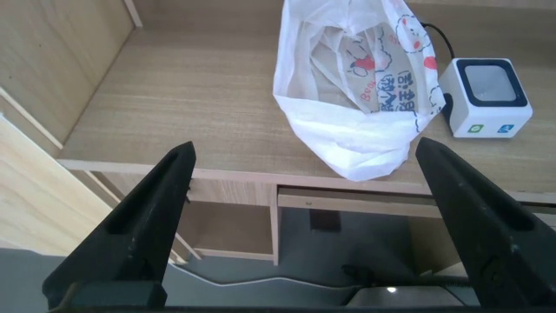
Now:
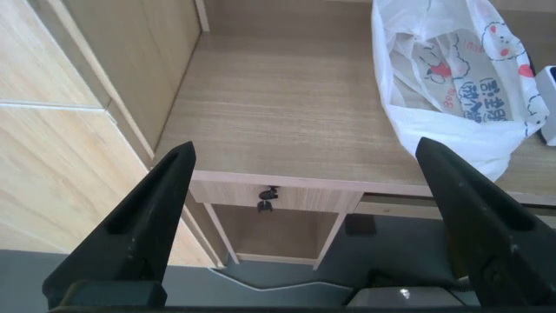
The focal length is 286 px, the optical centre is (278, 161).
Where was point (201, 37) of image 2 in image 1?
[133, 32]
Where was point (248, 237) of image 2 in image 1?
[207, 233]
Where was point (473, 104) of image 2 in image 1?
[388, 97]
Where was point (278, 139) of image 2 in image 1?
[187, 131]
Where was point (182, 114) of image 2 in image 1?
[98, 107]
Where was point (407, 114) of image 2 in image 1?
[295, 105]
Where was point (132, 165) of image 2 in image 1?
[39, 156]
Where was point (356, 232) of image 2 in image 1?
[319, 228]
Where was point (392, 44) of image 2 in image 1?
[318, 38]
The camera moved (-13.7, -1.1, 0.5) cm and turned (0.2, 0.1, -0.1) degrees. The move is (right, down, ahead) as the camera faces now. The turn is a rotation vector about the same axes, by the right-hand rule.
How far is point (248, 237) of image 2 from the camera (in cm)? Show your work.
Same point in image 1: (207, 233)
Lens distortion: small
Without the rotation = (207, 233) rotated by (-0.2, -0.1, 0.1) degrees = (206, 234)
Shift in x = 206 − 248 = -42 px
Pixels from centre = 206 − 278 = -72 px
Depth = (focal length × move right − pixels from centre × move ahead) ÷ shift = (286 × (-13.7) − (-72) × 0.5) ÷ (-42) = (-3918.2 − (-36)) ÷ (-42) = -3882.2 ÷ (-42) = 92.4 cm
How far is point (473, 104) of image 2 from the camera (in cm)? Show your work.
Same point in image 1: (388, 97)
Lens distortion: small
Without the rotation = (388, 97) rotated by (-0.2, -0.1, 0.1) degrees = (387, 98)
Shift in x = 387 − 473 = -86 px
Pixels from centre = 387 − 278 = 109 px
Depth = (focal length × move right − pixels from centre × move ahead) ÷ shift = (286 × (-13.7) − 109 × 0.5) ÷ (-86) = (-3918.2 − 54.5) ÷ (-86) = -3972.7 ÷ (-86) = 46.2 cm
